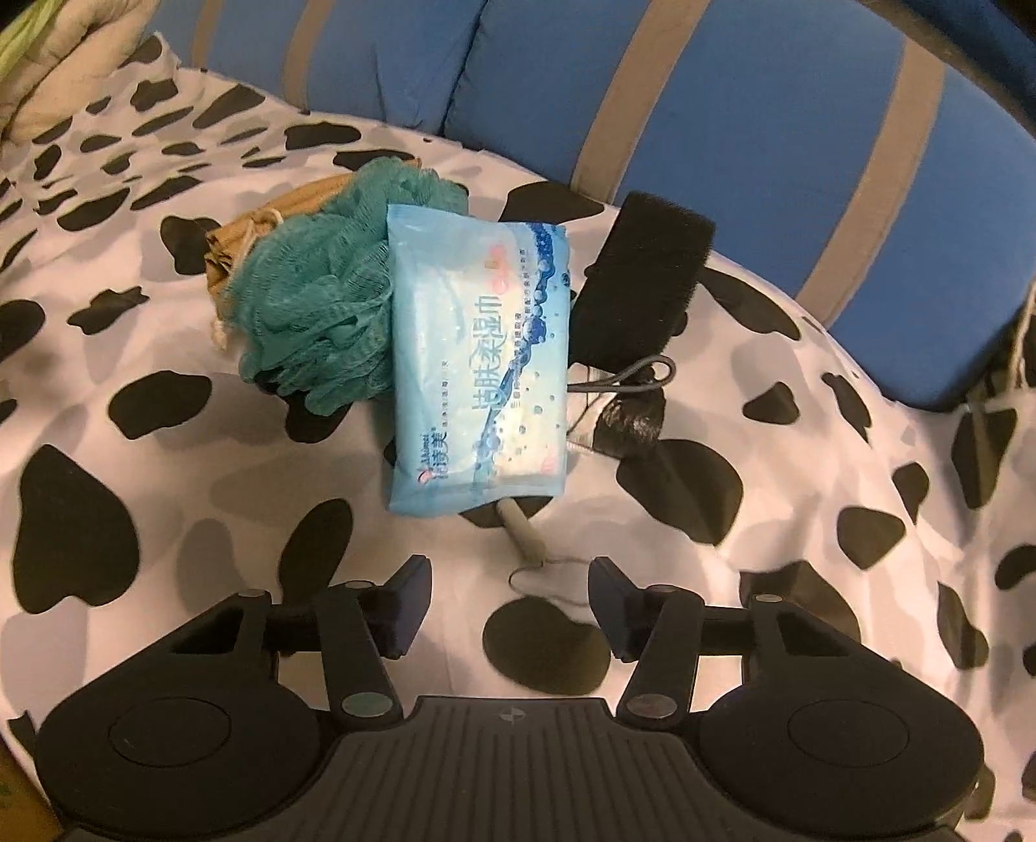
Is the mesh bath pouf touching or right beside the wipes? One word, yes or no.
Yes
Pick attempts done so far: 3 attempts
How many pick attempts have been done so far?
3 attempts
To pick up the wipes pack at (480,363), how wide is it across in millimetres? Answer in a sentence.
I'd estimate 71 millimetres.
Which one's nearer, the thing at (641,273) or the bedspread at (195,551)? Answer in a sentence.
It looks like the bedspread is nearer.
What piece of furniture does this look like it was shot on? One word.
Bed
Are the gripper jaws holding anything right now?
No, they're empty.
